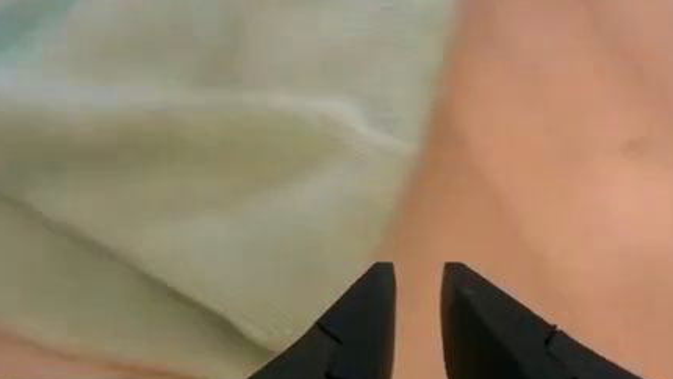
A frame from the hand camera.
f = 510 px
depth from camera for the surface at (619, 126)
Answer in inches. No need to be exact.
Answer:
Around 9 inches
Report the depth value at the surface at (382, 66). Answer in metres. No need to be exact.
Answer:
Around 0.23 metres
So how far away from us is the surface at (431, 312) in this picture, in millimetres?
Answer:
Around 184 millimetres
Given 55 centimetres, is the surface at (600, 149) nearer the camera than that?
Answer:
Yes
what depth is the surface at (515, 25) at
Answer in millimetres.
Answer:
Around 261 millimetres
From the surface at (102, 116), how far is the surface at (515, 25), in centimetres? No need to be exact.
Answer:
Around 20 centimetres
